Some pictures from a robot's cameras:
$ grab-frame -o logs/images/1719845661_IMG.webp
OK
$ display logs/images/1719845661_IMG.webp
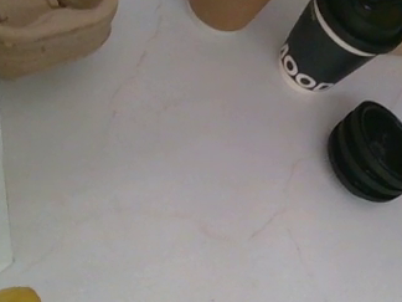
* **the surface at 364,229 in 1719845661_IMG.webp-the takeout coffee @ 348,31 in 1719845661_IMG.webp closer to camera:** takeout coffee @ 348,31 in 1719845661_IMG.webp
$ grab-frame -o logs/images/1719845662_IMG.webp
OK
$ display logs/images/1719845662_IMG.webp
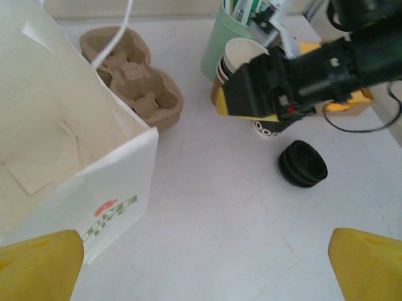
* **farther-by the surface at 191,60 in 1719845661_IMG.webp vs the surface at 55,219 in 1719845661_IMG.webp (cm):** 8.7
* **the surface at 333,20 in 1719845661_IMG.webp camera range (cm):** 37.8
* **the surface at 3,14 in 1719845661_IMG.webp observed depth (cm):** 35.7
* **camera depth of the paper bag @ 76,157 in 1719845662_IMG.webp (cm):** 40.9
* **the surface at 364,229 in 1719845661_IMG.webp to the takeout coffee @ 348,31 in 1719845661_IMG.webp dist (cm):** 18.3
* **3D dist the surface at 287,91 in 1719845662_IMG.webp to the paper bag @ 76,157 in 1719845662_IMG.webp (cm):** 34.5
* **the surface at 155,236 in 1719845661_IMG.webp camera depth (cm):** 38.0
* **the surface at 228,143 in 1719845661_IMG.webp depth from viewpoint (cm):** 43.0
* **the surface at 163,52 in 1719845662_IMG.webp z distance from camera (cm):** 56.5
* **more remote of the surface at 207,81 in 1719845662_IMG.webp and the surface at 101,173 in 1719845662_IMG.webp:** surface at 207,81 in 1719845662_IMG.webp
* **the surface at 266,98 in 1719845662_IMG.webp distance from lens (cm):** 25.5
